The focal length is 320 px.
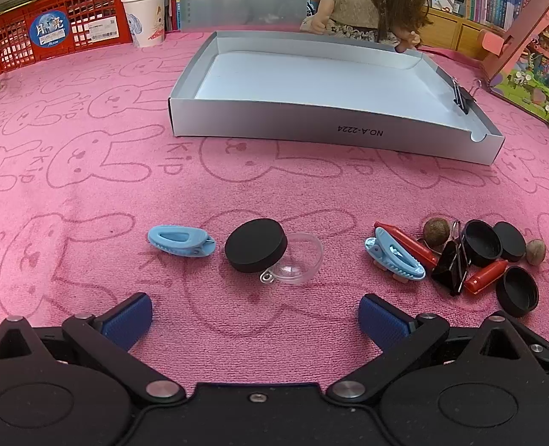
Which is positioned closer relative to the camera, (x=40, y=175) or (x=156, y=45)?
(x=40, y=175)

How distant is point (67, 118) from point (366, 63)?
15.26 inches

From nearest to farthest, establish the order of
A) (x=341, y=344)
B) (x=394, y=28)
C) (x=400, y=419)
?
(x=400, y=419) → (x=341, y=344) → (x=394, y=28)

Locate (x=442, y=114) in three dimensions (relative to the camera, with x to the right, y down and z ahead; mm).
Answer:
(194, -123, 311)

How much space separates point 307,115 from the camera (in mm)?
231

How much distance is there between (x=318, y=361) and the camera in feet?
0.461

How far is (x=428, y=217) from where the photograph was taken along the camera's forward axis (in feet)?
0.676

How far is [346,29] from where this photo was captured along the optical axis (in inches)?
16.81

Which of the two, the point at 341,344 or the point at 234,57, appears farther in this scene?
the point at 234,57

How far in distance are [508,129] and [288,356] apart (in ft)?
1.314

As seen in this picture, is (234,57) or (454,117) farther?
(234,57)

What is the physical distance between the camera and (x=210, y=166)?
0.226 meters

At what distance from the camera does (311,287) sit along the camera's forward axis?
0.546ft

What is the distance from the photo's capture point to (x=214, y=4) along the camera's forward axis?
456 millimetres

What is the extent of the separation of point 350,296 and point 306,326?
0.097 feet

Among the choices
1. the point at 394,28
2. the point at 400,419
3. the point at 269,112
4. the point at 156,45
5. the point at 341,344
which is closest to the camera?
the point at 400,419

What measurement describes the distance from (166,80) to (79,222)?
0.222m

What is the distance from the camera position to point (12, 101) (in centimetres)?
32.6

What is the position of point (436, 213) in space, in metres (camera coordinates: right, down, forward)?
(0.118, -0.007, 0.209)

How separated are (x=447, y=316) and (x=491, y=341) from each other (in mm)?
88

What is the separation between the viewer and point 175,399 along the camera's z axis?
0.056 m

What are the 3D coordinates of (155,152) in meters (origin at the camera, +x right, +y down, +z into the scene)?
(-0.094, -0.056, 0.237)

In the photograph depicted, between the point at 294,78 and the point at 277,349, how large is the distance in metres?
0.297
